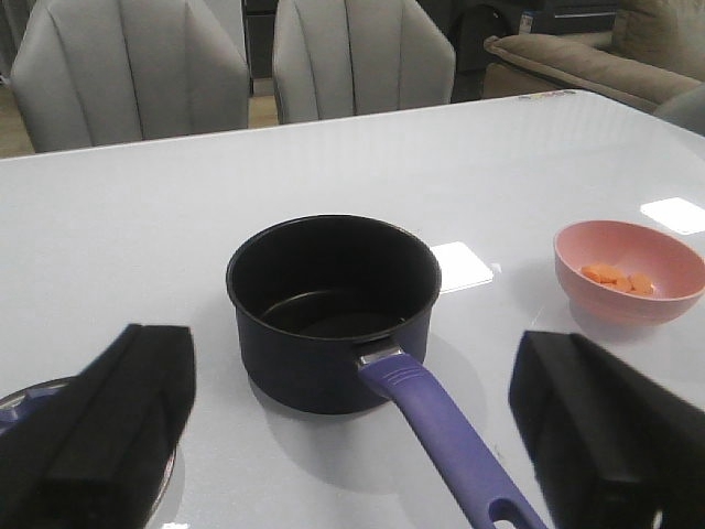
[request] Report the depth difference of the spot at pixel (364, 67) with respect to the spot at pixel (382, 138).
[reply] Around 48.3 cm
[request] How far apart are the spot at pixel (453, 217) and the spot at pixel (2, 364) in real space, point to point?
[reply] Around 49.0 cm
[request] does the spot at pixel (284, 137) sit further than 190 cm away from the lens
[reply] No
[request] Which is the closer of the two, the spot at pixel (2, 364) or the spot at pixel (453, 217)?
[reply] The spot at pixel (2, 364)
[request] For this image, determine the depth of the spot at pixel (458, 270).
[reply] Around 57.5 cm
